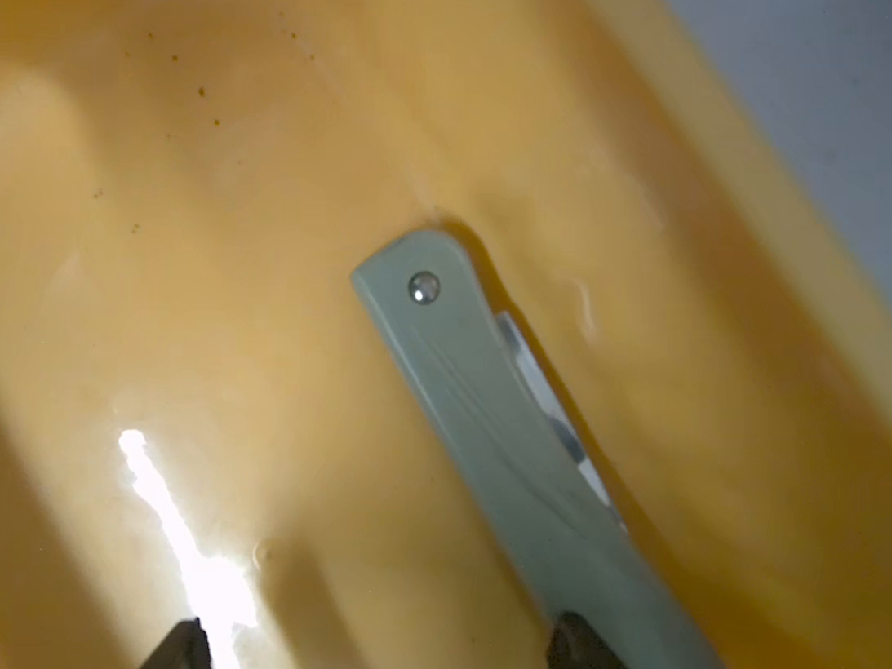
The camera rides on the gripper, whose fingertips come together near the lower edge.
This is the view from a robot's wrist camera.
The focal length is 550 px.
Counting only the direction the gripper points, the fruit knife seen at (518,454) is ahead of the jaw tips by 2.3 centimetres.
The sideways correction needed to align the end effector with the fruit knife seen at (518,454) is 2.8 centimetres right.
